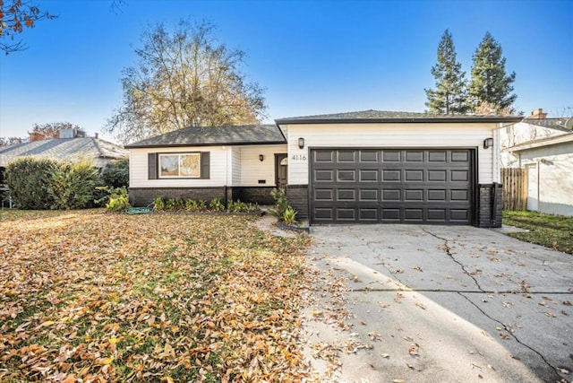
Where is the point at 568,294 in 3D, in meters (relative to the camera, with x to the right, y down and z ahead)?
(3.56, 1.30, 3.39)

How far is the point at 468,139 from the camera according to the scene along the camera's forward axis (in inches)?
311

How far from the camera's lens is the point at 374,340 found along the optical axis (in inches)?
97.0

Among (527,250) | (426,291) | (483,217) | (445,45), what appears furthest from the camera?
(445,45)

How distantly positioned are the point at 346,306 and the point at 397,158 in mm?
6154

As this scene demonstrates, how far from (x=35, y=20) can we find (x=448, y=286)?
587 cm

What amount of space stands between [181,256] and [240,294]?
2.02m

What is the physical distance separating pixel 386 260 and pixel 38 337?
4628 mm

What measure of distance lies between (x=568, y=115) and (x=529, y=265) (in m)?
25.1

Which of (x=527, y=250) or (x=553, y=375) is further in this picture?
(x=527, y=250)

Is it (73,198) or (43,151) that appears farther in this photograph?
(43,151)

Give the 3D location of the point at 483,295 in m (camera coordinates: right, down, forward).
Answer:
(2.48, 1.30, 3.37)

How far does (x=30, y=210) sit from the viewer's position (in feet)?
40.3

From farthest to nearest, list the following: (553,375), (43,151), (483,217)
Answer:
(43,151) → (483,217) → (553,375)

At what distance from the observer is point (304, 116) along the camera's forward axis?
858cm

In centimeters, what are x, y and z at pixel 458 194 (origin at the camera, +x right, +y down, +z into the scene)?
(516, 8, 803)

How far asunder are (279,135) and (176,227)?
7.02m

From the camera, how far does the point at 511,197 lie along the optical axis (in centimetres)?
1162

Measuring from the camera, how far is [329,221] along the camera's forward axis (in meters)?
8.29

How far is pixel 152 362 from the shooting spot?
83.0 inches

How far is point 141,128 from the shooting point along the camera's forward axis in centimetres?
1830

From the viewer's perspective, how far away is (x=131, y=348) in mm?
2271

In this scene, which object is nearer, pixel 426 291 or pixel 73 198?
pixel 426 291
